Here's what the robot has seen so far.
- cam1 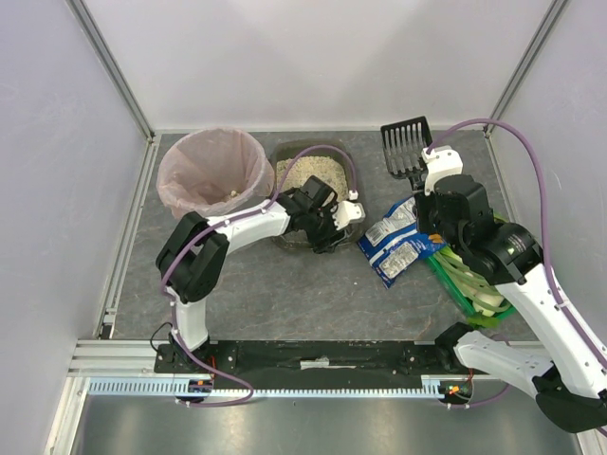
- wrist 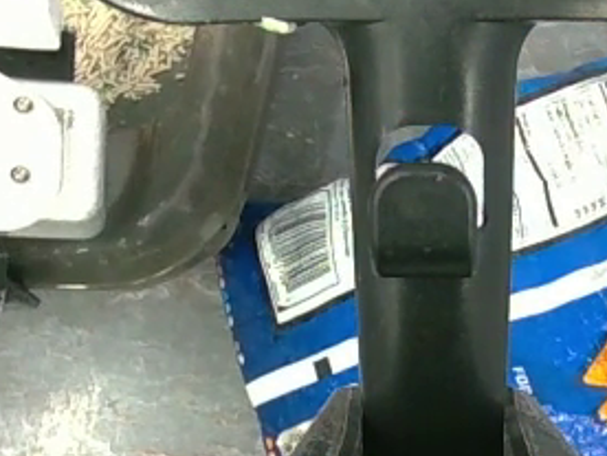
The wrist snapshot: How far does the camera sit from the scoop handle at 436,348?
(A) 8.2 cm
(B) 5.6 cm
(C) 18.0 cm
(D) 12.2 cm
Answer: (D) 12.2 cm
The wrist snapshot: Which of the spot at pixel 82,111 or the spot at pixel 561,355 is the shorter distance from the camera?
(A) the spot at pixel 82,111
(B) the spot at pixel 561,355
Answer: (A) the spot at pixel 82,111
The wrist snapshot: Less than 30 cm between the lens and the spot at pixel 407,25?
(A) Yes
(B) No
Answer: (A) Yes
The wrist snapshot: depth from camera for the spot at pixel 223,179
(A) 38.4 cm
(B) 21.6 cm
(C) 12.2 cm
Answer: (A) 38.4 cm
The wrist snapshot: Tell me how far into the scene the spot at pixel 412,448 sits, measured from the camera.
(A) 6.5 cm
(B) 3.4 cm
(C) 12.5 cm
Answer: (C) 12.5 cm
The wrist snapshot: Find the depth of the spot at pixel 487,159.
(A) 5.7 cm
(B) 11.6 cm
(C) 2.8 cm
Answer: (B) 11.6 cm
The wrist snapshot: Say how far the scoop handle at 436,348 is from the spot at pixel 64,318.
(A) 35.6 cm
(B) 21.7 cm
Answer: (A) 35.6 cm
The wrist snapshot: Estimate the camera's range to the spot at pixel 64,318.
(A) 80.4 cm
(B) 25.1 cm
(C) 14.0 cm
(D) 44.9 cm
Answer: (D) 44.9 cm
